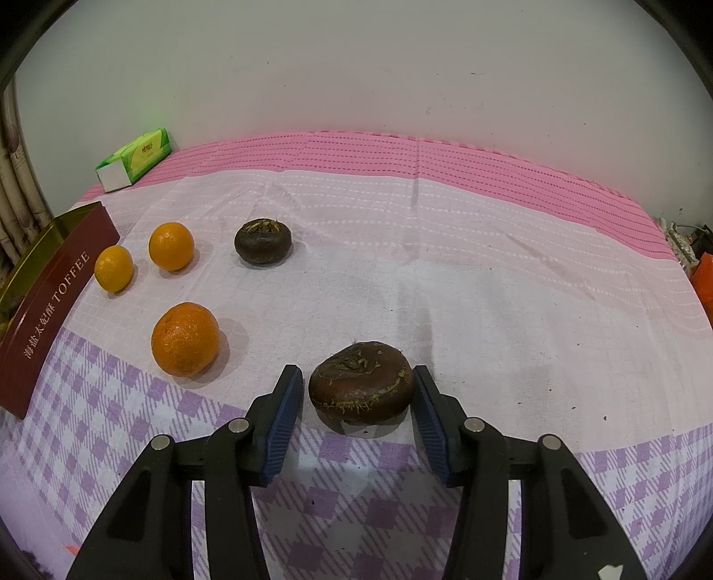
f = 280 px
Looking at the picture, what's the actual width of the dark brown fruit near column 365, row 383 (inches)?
About 1.6in, judging by the image.
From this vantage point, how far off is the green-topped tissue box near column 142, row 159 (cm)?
Approximately 31.9cm.
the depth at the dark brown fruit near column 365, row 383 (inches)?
Looks like 3.7in.
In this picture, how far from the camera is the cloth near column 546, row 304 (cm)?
The cloth near column 546, row 304 sits about 15.1cm away.
